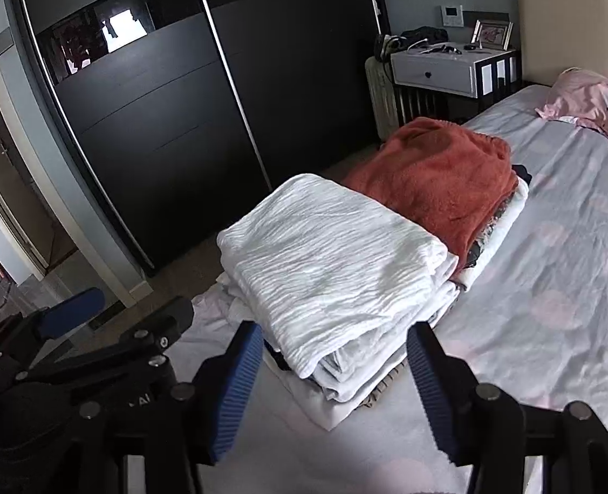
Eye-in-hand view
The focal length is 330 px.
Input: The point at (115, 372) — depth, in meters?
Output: around 0.105 meters
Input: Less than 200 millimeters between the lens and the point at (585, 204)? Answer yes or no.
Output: no
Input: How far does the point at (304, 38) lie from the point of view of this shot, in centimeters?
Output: around 137.1 centimeters
